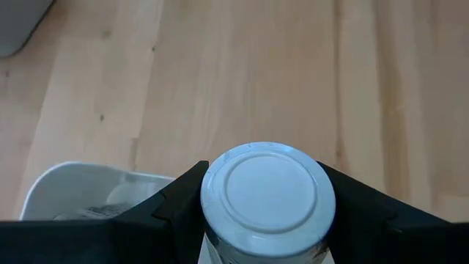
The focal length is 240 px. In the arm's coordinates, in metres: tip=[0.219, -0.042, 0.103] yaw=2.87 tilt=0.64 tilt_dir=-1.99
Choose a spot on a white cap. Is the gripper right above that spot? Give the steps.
White cap: at (267, 198)
Where the gripper would land: (258, 175)
Gap right in the picture ≈ -0.003 m
Gap up in the picture ≈ -0.011 m
Picture right, in the arm's axes = (cos(yaw), sin(yaw)) = (cos(2.87), sin(2.87)) = (-0.963, 0.268)
Picture up, in the arm's axes = (-sin(yaw), cos(yaw)) = (-0.268, -0.963)
Move = gap right · picture right + gap up · picture up = -0.003 · (-0.963, 0.268) + (-0.011) · (-0.268, -0.963) = (0.006, 0.010) m
Target = tip + move = (0.219, -0.042) + (0.006, 0.010) = (0.225, -0.032) m
Length of the move = √(0.006² + 0.010²) = 0.012 m
Lined up (within 0.02 m)? 0.012 < 0.02, so yes
